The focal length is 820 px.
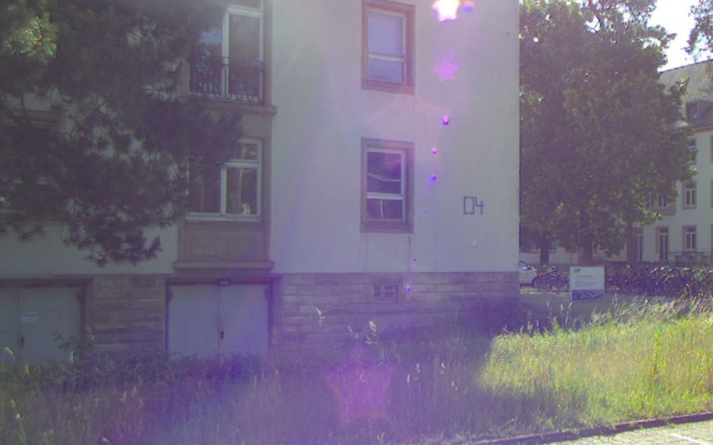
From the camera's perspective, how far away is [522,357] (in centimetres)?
947

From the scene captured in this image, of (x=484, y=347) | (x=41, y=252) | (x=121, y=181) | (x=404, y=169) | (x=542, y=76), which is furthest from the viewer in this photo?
(x=542, y=76)

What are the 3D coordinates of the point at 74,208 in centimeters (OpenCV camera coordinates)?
(-412, -19, 1245)

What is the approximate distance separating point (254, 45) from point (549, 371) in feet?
44.8

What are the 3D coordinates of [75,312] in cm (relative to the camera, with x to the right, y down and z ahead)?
(-592, 185, 1791)

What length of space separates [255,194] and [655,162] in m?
21.6

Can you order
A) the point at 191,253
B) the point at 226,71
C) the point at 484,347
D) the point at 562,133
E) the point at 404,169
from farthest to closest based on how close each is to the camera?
the point at 562,133 → the point at 226,71 → the point at 404,169 → the point at 191,253 → the point at 484,347

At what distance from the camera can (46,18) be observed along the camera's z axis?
7742mm

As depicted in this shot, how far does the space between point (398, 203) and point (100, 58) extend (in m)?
12.6

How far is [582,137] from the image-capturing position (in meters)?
33.4

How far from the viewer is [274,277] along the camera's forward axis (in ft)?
64.3

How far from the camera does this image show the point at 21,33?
7751mm

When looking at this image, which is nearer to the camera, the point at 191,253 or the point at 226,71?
the point at 191,253

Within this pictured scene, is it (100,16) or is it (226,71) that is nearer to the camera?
(100,16)

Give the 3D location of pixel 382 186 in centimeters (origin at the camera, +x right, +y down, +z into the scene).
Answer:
(79, -104, 2434)

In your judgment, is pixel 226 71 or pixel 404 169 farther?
pixel 226 71

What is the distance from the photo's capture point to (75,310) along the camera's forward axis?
17.9 metres

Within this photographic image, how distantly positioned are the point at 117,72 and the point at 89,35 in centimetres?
48

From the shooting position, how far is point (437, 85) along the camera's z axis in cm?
2165

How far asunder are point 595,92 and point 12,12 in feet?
93.7

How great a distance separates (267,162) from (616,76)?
19803 millimetres

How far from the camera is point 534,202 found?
114ft

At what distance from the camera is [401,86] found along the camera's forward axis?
69.4ft
